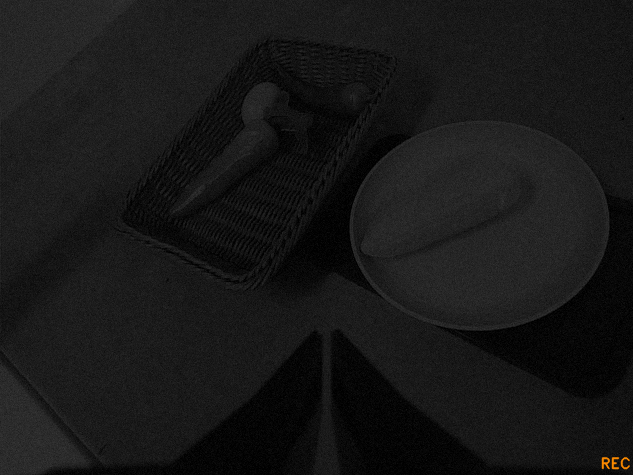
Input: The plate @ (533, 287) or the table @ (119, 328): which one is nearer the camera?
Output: The plate.
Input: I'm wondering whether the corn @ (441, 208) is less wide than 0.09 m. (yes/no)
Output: Yes.
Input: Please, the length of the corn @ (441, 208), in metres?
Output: 0.138 m.
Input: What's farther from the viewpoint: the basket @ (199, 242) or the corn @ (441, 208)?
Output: The basket.
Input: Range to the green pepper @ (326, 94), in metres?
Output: 0.464 m.
